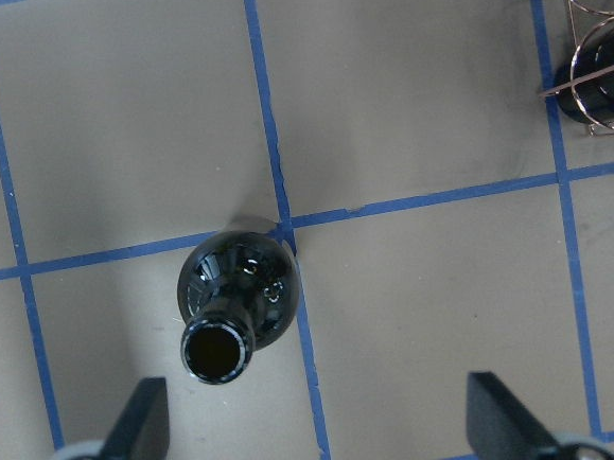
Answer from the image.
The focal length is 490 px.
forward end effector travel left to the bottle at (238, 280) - 10 cm
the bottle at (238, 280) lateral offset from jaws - left by 3 cm
